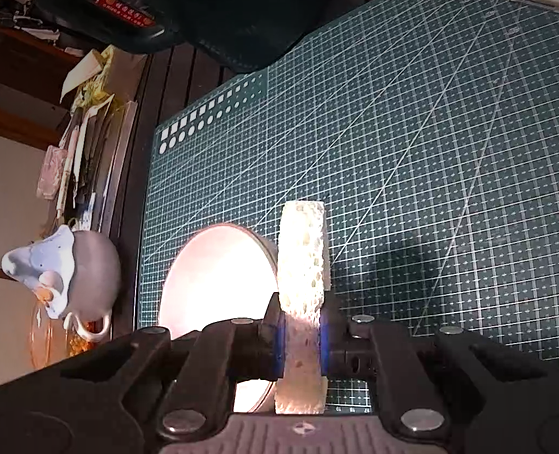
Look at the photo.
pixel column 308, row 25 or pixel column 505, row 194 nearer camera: Pixel column 505, row 194.
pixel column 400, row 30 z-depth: 25 centimetres.
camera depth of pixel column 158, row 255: 39 centimetres.
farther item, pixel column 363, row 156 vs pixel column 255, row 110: Pixel column 255, row 110.
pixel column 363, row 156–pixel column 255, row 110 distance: 13 centimetres.
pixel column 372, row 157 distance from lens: 24 centimetres.
